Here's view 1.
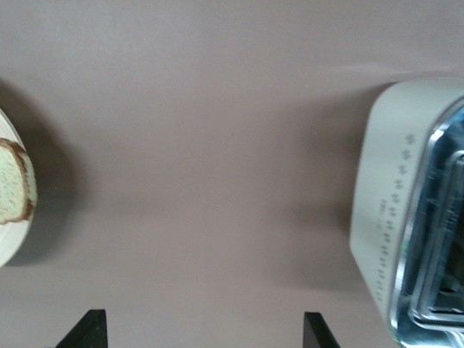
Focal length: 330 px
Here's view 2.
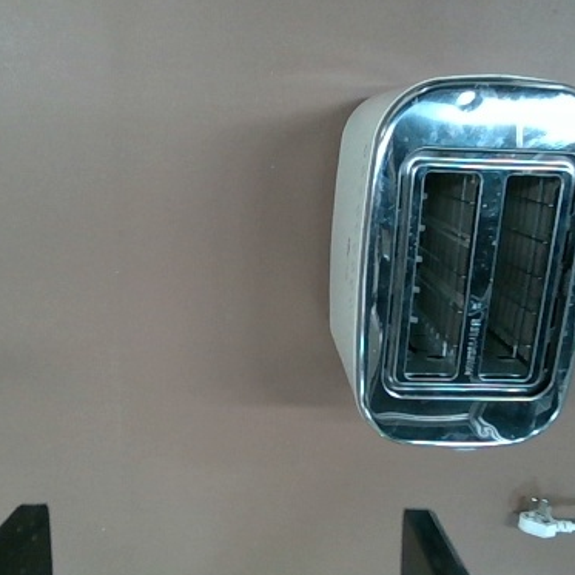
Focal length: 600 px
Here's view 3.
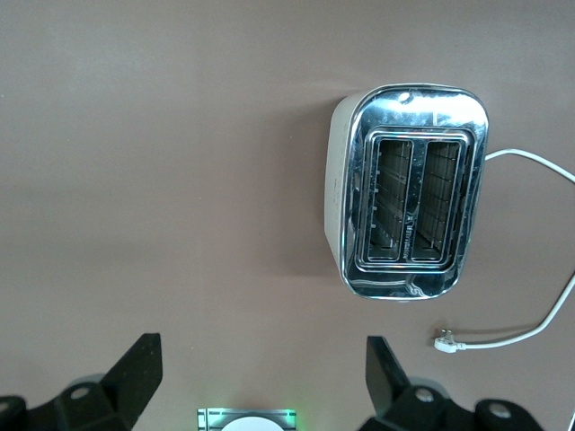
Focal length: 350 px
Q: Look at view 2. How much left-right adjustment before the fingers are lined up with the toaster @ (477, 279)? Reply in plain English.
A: Something like 14.7 centimeters to the right.
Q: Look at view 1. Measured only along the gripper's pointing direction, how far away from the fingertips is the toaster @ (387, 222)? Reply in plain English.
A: The toaster @ (387, 222) is 14.9 centimeters ahead.
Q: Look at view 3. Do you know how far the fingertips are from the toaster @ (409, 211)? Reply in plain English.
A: That's about 27.7 centimeters.
